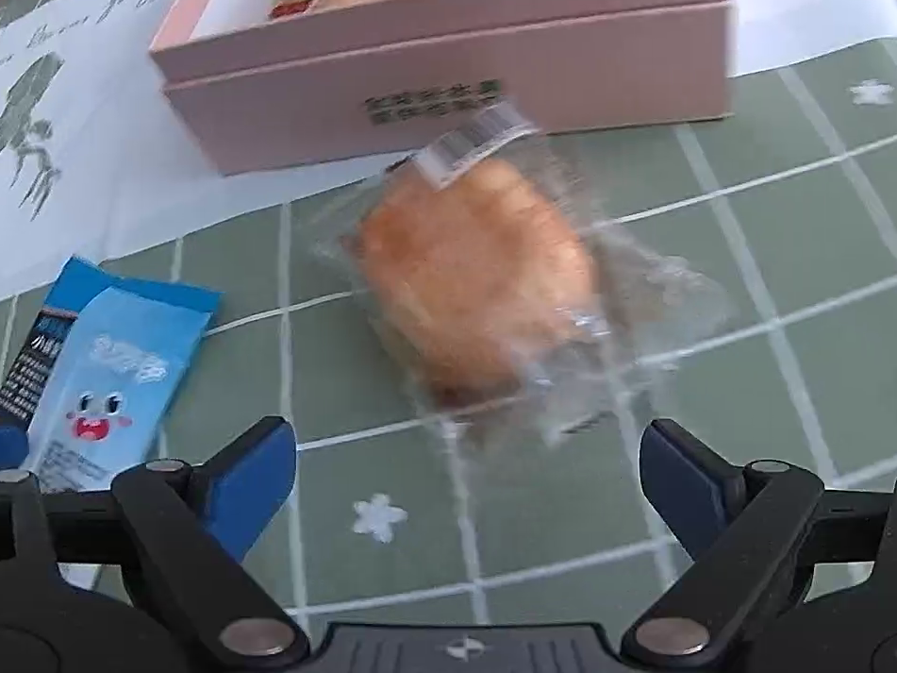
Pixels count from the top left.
Input: Within the frame, could more equal-width items be lined up side by side to the left of the pink box seen at column 594, row 46 than to its right?
A. yes B. no
Output: A. yes
Input: Hooking the pink box seen at column 594, row 46 and towing it leftward across the picture would take it which way, away from the centre or toward the centre?
A. toward the centre B. away from the centre
Output: A. toward the centre
